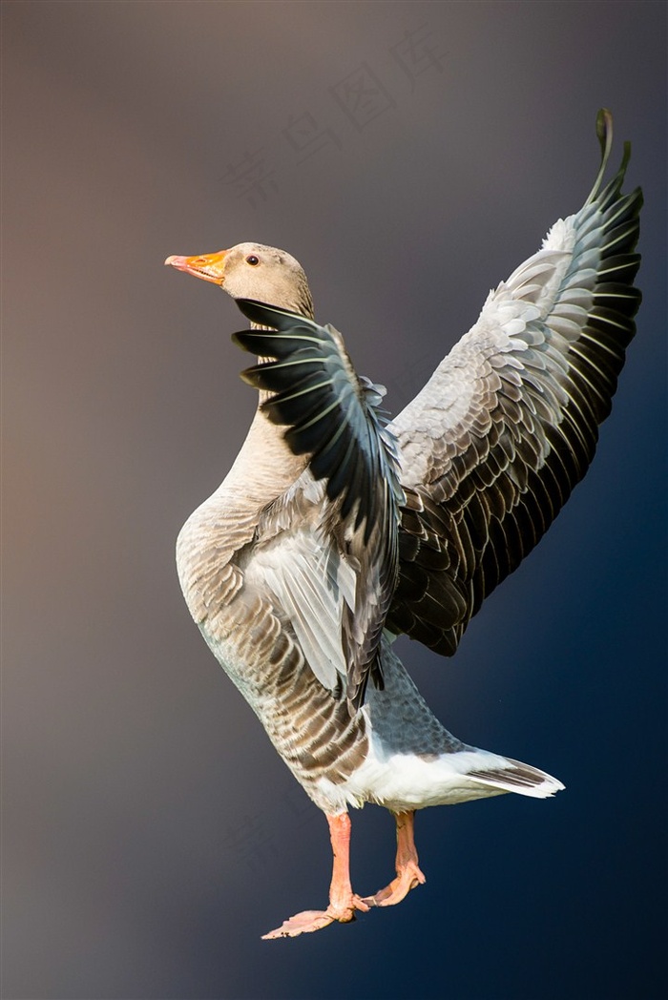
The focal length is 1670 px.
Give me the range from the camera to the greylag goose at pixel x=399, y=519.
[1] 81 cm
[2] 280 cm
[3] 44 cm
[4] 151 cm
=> [4]
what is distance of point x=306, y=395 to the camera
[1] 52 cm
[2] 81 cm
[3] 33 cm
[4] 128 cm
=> [4]
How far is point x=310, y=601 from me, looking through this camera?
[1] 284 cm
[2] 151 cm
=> [2]
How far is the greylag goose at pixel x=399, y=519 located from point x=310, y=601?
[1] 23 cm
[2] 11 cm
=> [2]
